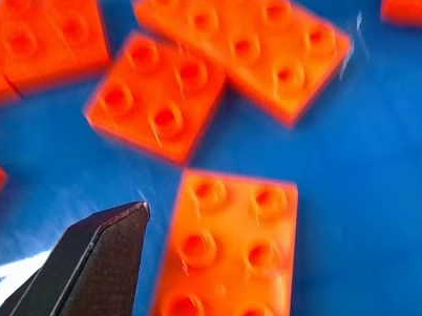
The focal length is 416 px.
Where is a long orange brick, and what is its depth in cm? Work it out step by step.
Pixel: (215, 299)
Endpoints: (155, 301), (289, 313)
Apparent size = sqrt((289 - 155)**2 + (313 - 301)**2) = 135 px
Physical size ~ 3.3 cm
Depth = focal length * physical size / apparent size = 416 * 3.3 / 135 = 10.2 cm
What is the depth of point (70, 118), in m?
0.136
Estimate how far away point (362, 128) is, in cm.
13.8
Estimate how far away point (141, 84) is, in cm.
13.0
